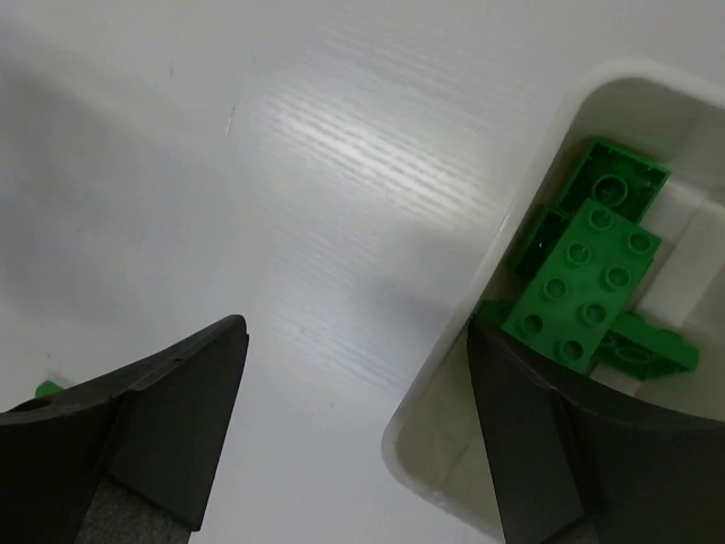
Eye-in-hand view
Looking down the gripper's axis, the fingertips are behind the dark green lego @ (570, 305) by 12 mm.
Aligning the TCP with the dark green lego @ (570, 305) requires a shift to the right.
